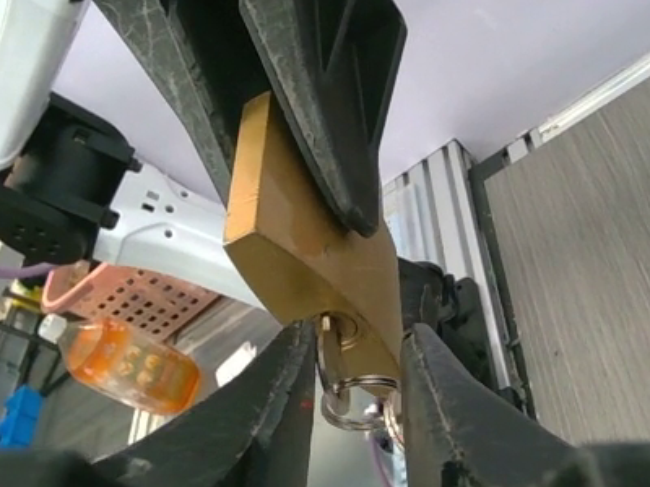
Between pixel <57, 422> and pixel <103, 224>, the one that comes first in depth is pixel <103, 224>.
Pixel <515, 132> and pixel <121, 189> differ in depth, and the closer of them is pixel <121, 189>.
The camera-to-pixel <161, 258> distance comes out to 19.2in.
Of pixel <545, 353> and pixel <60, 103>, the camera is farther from pixel <545, 353>.
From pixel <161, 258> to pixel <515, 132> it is 19.3in.
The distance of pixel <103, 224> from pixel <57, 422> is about 124.8in.
